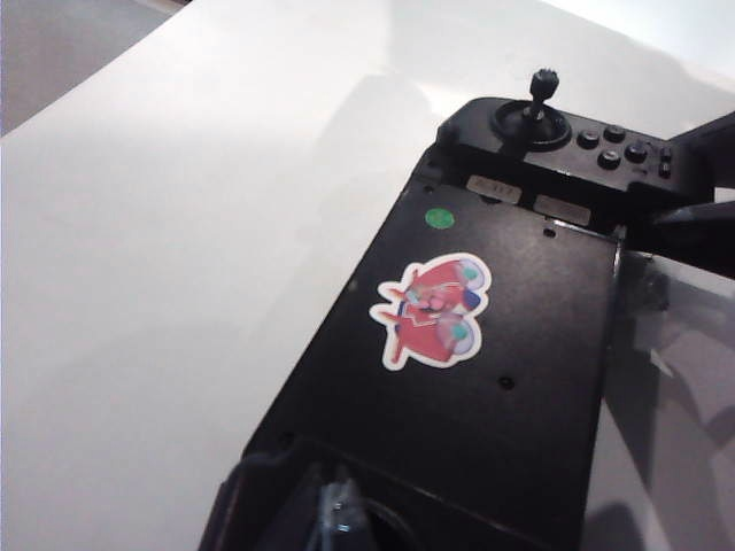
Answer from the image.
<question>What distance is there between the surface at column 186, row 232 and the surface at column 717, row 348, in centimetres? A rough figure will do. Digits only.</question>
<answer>21</answer>
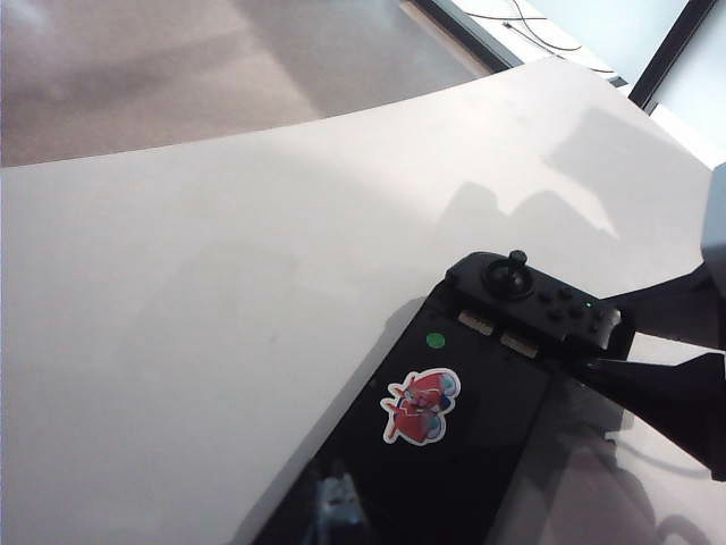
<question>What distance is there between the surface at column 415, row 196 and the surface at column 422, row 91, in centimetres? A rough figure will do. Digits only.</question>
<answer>144</answer>
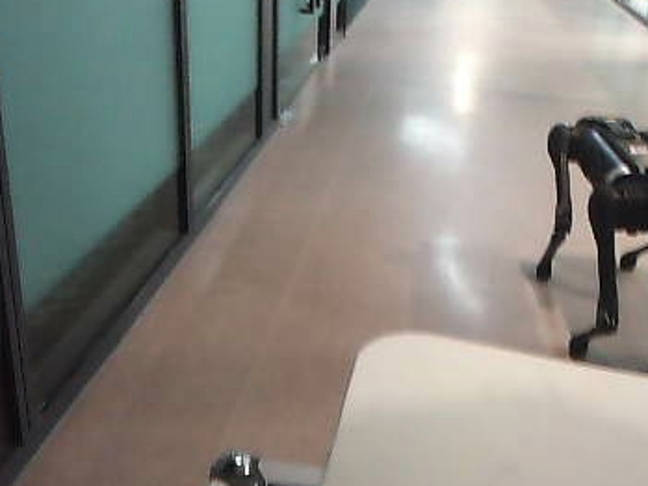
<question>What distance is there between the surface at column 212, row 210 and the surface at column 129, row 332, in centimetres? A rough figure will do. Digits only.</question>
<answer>73</answer>
